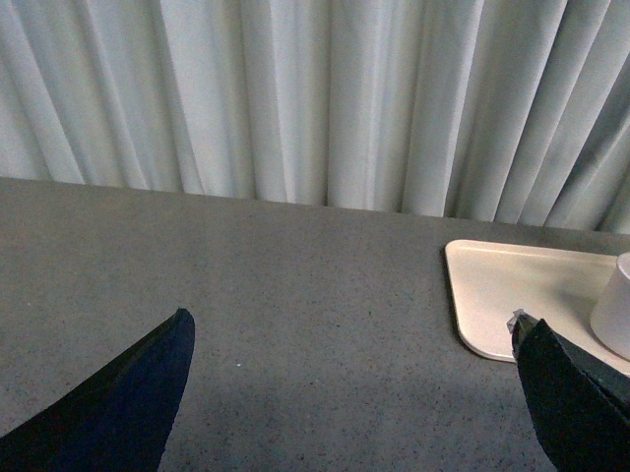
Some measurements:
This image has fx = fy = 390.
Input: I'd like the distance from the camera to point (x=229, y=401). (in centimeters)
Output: 35.0 centimeters.
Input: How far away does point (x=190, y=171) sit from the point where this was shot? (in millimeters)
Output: 693 millimeters.
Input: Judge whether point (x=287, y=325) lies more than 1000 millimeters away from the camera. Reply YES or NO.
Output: NO.
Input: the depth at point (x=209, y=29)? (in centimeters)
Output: 58.0 centimeters.
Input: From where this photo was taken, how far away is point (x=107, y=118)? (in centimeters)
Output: 66.2 centimeters.
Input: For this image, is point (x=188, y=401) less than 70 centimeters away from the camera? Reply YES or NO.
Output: YES.
